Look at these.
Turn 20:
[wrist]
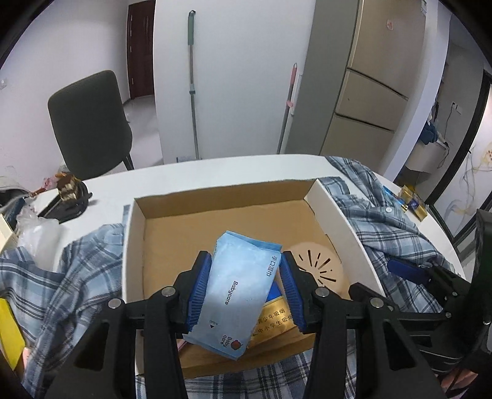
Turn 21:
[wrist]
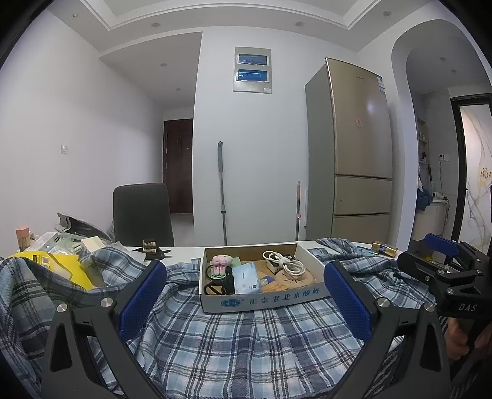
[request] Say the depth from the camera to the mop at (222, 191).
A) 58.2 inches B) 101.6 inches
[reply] A
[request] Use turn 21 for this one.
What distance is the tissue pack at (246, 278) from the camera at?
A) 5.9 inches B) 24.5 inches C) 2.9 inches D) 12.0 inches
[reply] D
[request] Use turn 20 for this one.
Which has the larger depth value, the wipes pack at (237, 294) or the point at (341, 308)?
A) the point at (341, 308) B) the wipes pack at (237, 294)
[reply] B
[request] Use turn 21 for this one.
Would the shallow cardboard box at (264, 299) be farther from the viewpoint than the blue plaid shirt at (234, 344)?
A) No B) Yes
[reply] B
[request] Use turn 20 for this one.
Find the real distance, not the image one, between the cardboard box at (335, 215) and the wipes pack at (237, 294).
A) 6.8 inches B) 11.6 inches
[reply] A
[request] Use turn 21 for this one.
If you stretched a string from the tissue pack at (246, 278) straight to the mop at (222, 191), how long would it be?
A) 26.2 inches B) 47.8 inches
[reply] B
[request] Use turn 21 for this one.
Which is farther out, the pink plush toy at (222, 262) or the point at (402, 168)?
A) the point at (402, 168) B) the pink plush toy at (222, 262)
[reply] A
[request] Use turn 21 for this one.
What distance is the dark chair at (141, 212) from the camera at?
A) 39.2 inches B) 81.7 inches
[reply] A
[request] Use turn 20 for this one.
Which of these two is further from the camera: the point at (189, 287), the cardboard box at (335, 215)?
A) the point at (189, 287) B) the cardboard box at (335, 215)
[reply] B
